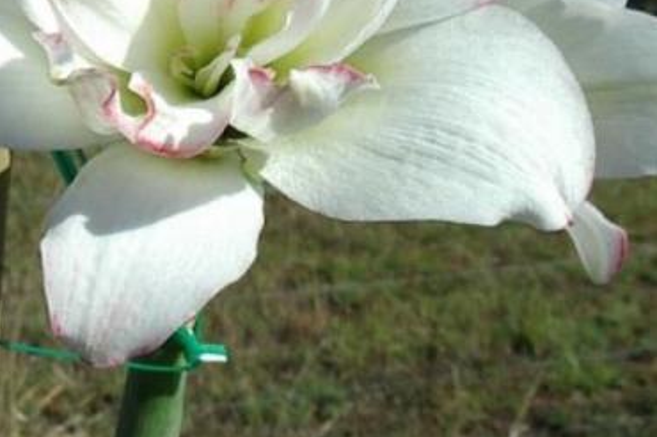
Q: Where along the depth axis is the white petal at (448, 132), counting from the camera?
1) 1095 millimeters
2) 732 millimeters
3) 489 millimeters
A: 3
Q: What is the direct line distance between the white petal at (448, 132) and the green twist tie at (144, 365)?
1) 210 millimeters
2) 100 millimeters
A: 2
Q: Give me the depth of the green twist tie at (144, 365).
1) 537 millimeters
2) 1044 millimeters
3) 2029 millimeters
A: 1
